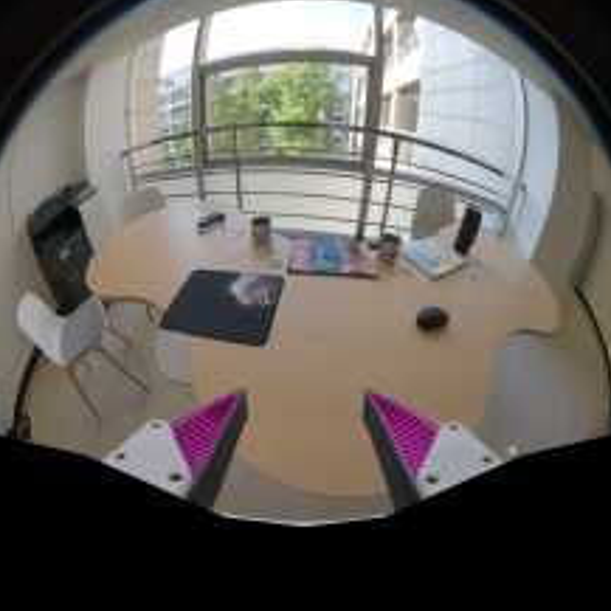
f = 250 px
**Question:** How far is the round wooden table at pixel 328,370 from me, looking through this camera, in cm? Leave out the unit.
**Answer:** 49.8

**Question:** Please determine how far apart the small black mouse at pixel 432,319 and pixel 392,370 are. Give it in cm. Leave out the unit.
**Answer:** 18.3

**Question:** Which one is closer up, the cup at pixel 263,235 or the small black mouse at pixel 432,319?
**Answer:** small black mouse

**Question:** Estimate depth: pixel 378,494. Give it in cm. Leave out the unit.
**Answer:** 30.9

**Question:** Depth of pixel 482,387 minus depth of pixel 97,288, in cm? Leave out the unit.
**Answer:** -20.7

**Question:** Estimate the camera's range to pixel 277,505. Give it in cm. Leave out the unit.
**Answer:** 79.6

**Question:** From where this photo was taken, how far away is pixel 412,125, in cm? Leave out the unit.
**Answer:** 148.0

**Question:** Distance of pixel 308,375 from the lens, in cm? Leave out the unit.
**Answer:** 48.7

